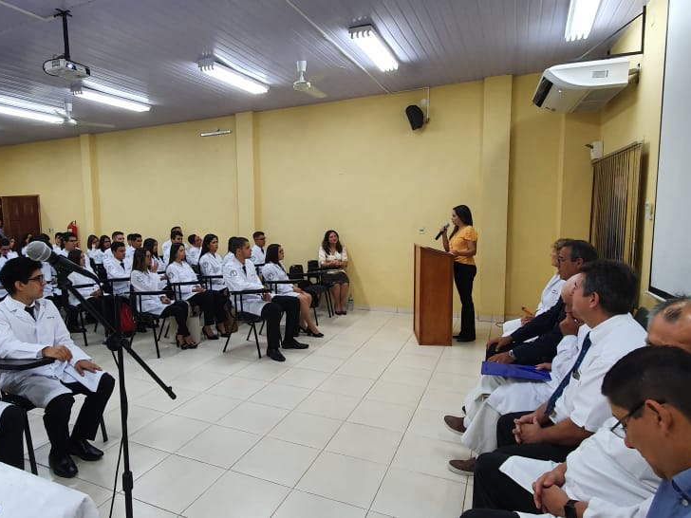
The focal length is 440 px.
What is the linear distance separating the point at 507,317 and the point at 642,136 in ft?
9.77

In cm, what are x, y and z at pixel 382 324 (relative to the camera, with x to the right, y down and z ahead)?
(44, 86, 585)

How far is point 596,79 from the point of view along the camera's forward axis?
12.8ft

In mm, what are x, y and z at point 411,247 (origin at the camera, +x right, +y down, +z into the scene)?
(880, -166, 6346)

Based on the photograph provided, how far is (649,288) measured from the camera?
329 centimetres

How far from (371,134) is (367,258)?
178cm

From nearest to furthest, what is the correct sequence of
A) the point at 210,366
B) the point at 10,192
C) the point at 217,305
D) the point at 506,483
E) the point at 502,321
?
the point at 506,483, the point at 210,366, the point at 217,305, the point at 502,321, the point at 10,192

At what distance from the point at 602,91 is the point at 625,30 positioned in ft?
1.90

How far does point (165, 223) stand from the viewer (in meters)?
7.76

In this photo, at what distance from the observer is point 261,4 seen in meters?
3.35

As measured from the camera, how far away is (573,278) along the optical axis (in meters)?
2.07

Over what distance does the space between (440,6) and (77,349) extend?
3728 mm

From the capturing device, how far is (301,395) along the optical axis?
11.6ft

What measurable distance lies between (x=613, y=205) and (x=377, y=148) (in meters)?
3.07

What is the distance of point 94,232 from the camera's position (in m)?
8.20

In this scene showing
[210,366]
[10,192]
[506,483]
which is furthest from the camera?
[10,192]

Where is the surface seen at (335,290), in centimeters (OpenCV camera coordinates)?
(-19, 47, 645)

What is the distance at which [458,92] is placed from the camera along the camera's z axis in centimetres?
590

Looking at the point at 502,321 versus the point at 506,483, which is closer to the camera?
the point at 506,483

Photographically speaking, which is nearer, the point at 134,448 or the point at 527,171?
the point at 134,448

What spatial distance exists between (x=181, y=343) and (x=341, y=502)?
304 centimetres

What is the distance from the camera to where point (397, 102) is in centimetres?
617

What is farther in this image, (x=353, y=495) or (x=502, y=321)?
(x=502, y=321)
